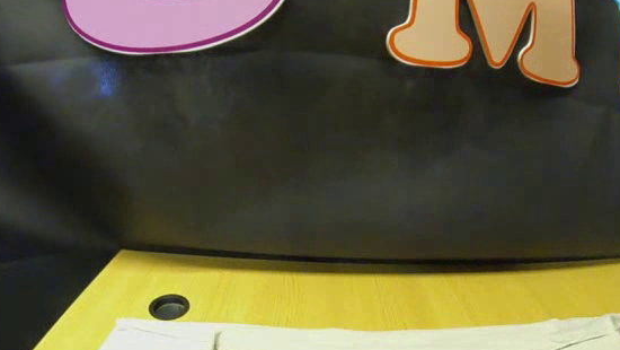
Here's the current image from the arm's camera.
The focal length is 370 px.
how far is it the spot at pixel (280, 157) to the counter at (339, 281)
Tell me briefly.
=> About 21.2 cm apart.
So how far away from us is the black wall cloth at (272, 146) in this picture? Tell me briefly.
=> Close to 40.8 cm.
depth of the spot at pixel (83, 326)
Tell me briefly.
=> Maybe 34.2 cm.
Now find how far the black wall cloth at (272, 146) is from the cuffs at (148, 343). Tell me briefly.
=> Approximately 29.3 cm.
